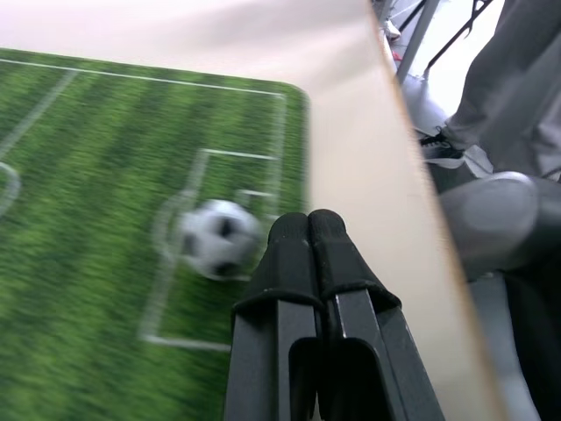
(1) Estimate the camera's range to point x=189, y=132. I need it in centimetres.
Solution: Roughly 15.6 centimetres from the viewpoint.
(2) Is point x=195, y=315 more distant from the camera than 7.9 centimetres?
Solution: Yes
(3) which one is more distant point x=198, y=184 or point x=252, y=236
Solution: Point x=198, y=184, I'd say.
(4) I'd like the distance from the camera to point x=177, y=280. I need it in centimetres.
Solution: I'd estimate 10.8 centimetres.
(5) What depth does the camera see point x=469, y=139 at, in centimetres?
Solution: It's roughly 90.5 centimetres from the lens.
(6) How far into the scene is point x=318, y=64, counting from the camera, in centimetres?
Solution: Point x=318, y=64 sits about 20.7 centimetres away.
